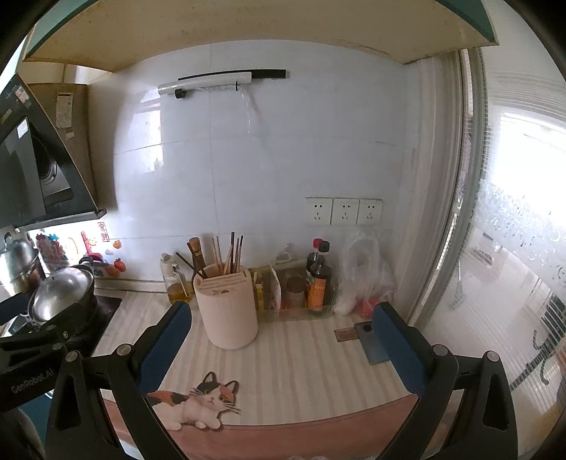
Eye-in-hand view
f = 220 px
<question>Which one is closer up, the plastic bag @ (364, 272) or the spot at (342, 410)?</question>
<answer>From the camera's viewpoint, the closer of the plastic bag @ (364, 272) and the spot at (342, 410) is the spot at (342, 410).</answer>
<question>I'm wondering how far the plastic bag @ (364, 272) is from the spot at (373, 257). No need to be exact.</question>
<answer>Going straight from the spot at (373, 257) to the plastic bag @ (364, 272) covers 0.05 m.</answer>
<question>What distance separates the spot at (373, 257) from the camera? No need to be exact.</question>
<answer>The depth at the spot at (373, 257) is 0.60 m.</answer>
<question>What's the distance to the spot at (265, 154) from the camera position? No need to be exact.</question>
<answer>The camera is separated from the spot at (265, 154) by 0.57 m.</answer>
